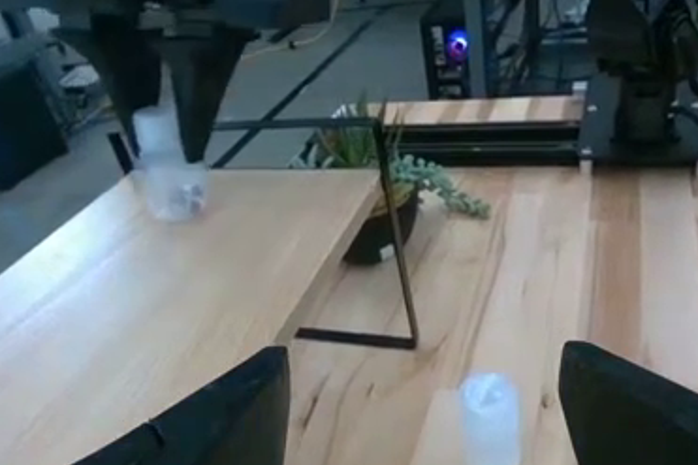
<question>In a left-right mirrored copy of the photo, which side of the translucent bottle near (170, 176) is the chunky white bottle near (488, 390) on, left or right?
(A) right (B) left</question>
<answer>(B)</answer>
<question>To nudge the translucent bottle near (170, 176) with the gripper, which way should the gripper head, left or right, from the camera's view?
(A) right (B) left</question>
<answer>(B)</answer>
